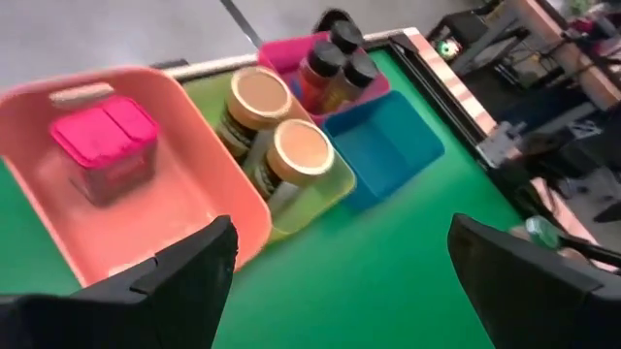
the pink box at (102, 136) side relative to gripper (left/right): left
distance from camera to the pink box at (102, 136) (m): 0.240
